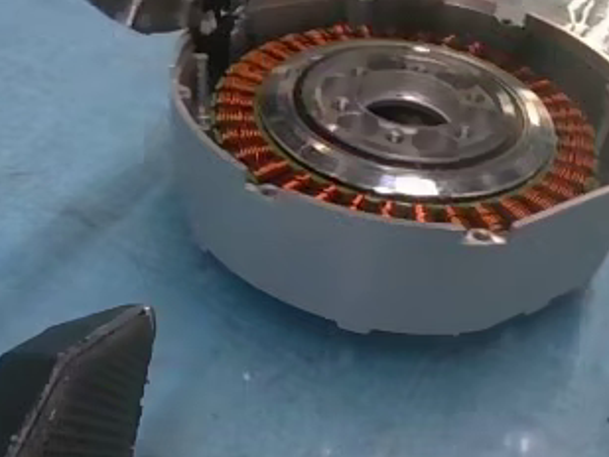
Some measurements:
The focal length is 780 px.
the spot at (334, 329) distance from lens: 0.143 m
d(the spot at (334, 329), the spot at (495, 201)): 0.037 m
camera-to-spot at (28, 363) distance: 0.079 m
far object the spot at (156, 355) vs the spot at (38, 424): The spot at (156, 355)
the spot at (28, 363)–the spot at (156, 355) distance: 0.058 m
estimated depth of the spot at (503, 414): 0.131 m
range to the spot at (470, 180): 0.136 m
